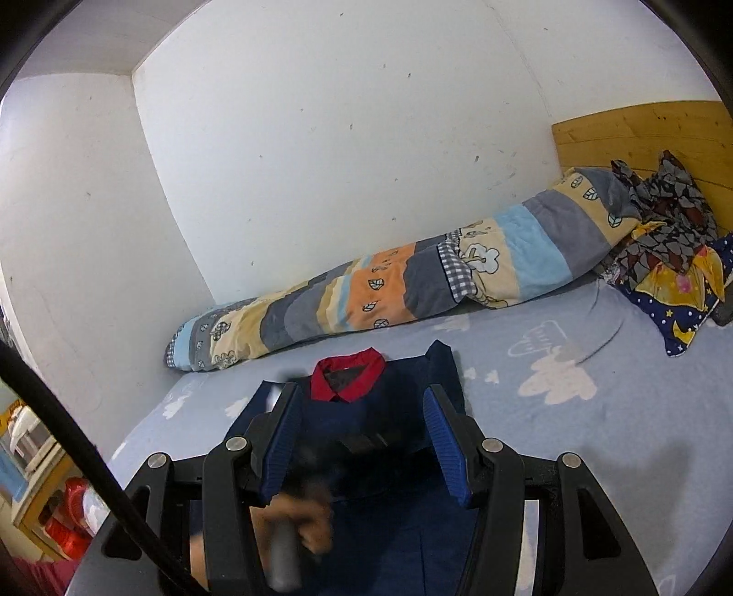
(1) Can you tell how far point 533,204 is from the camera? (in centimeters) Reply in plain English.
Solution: That's 70.6 cm.
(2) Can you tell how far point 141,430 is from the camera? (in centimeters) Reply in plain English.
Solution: That's 77.9 cm.
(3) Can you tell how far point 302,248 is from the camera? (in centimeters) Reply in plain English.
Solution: That's 131.5 cm.
